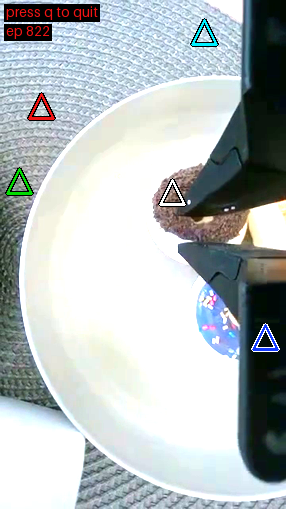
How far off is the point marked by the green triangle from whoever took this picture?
0.139 m
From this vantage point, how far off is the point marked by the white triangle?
0.115 m
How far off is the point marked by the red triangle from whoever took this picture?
0.144 m
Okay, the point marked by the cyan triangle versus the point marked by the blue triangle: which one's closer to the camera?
the point marked by the blue triangle
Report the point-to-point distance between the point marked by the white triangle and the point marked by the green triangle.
0.085 m
